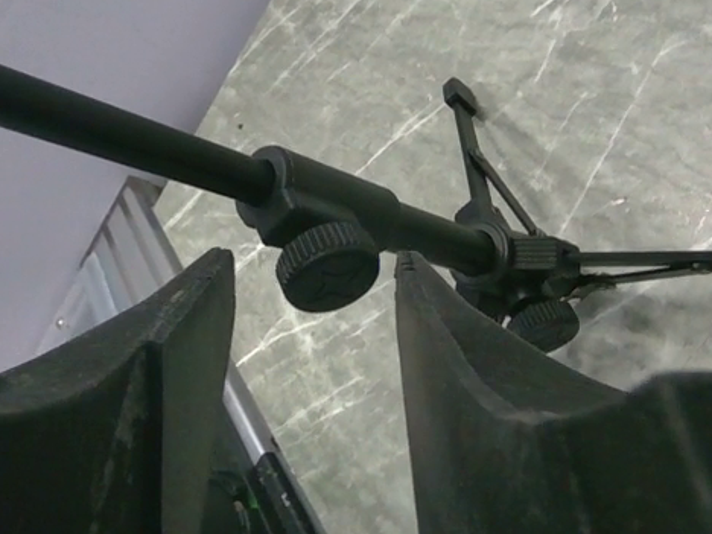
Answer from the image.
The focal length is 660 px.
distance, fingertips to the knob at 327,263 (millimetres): 11
